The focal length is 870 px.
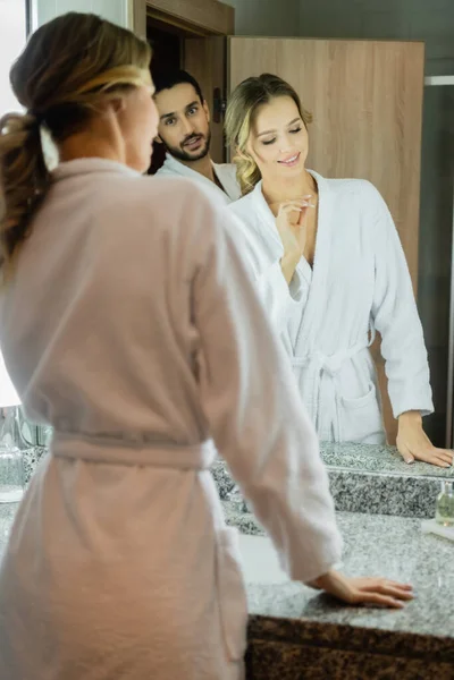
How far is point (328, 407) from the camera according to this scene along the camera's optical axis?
1.57 metres

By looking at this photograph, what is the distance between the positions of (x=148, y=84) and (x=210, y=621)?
2.08 ft

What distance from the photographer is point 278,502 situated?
97 cm

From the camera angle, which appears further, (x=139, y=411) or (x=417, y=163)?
(x=417, y=163)

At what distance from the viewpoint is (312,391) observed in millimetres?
1566

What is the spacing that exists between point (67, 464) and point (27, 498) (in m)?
0.08

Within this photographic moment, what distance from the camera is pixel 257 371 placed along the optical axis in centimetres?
96

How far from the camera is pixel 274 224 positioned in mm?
1573

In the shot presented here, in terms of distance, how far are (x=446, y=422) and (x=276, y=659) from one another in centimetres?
59

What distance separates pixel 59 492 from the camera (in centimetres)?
102

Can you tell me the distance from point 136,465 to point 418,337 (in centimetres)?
71

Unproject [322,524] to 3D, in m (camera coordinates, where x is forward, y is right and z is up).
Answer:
(0.99, 0.11, -0.21)

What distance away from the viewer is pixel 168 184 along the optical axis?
0.94m

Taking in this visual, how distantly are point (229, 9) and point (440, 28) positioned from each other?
0.38 metres

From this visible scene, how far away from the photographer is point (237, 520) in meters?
1.58

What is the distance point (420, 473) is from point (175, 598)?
2.37ft

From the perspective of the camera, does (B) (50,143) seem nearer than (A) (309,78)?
Yes

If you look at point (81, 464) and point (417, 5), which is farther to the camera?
point (417, 5)

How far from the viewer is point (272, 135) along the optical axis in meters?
1.55

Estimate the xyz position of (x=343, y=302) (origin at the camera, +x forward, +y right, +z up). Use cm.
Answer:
(155, 21, 7)

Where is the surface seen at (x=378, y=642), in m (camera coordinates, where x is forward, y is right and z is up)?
(1.06, 0.18, -0.37)
